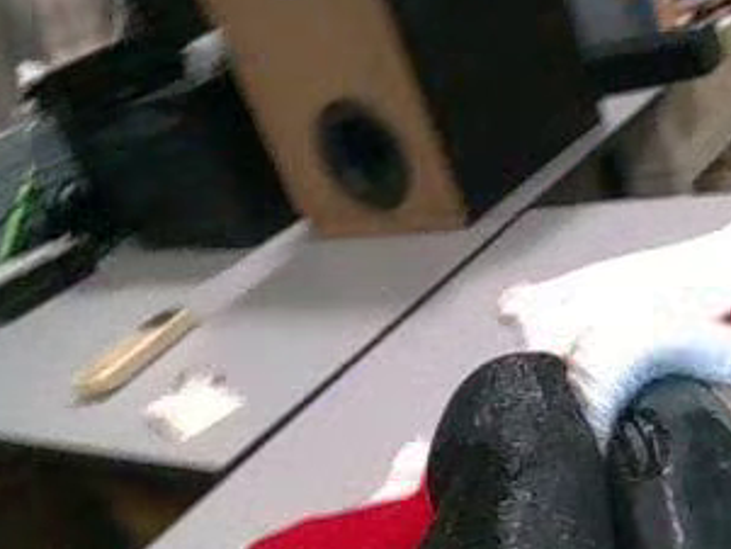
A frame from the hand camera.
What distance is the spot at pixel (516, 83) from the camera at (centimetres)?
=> 94.9 centimetres
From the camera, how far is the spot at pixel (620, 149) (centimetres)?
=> 113.2 centimetres
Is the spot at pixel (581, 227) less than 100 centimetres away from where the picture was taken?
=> yes
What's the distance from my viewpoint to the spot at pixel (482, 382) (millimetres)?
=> 84 millimetres
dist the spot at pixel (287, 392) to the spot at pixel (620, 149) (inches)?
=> 22.7 inches
